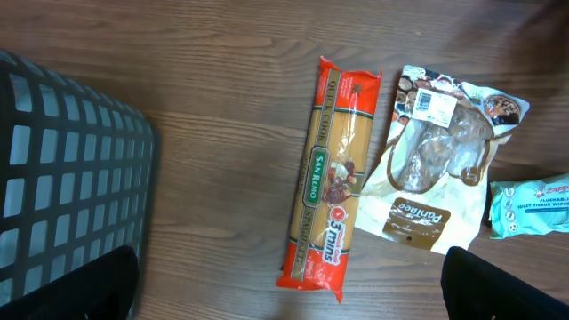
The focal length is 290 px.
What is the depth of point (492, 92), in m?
0.355
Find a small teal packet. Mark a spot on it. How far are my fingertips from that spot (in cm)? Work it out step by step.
Where the fingertips would meet: pixel (283, 263), depth: about 9.5 cm
Small teal packet: pixel (530, 203), depth: about 35.5 cm
Forward = object depth - fingertip depth = 35.5 - 9.5 = 26.0 cm
Right of the fingertips: about 30.4 cm
Down from the fingertips: about 1.9 cm
Total distance = sqrt(forward^2 + right^2 + down^2) = sqrt(26.0^2 + 30.4^2 + 1.9^2) = 40.0 cm
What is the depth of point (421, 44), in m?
0.392
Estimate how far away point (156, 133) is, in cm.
42.3
